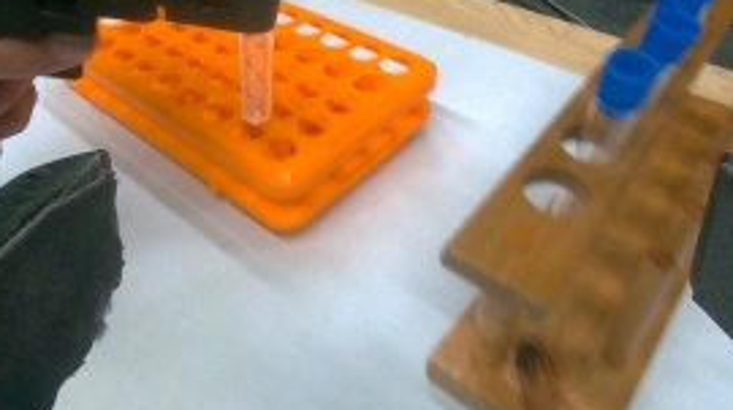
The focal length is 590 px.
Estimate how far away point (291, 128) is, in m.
0.288
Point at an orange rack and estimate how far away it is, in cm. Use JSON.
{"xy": [283, 164], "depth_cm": 26.9}
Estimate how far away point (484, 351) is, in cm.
22.5
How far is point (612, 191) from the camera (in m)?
0.197
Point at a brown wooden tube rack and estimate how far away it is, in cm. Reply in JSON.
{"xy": [582, 348], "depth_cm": 23.0}
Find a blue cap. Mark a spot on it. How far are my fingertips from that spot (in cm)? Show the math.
Where the fingertips would meet: at (390, 174), depth ≈ 11.2 cm
Blue cap: at (631, 66), depth ≈ 18.7 cm
Forward = object depth - fingertip depth = 18.7 - 11.2 = 7.5 cm
Right of the fingertips ≈ 8.3 cm
Down from the fingertips ≈ -3.0 cm
Straight-line distance = √(forward² + right² + down²) = √(7.5² + 8.3² + (-3.0)²) = 11.6 cm
